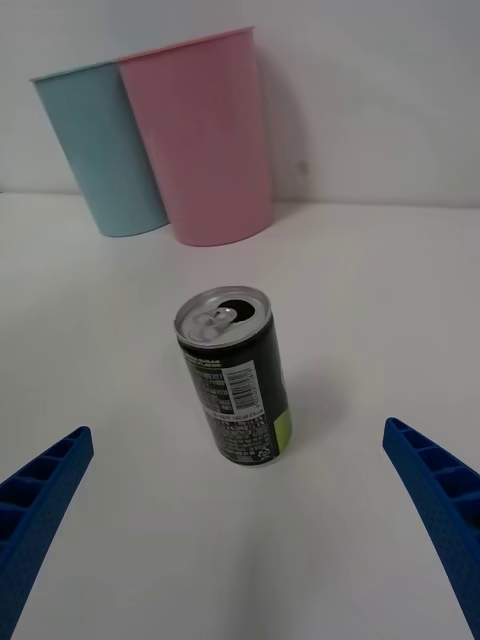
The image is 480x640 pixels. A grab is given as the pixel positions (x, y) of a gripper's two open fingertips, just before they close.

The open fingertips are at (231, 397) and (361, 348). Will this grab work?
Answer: No

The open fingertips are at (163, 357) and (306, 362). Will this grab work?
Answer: Yes

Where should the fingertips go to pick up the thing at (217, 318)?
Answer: [[168, 371], [295, 338]]

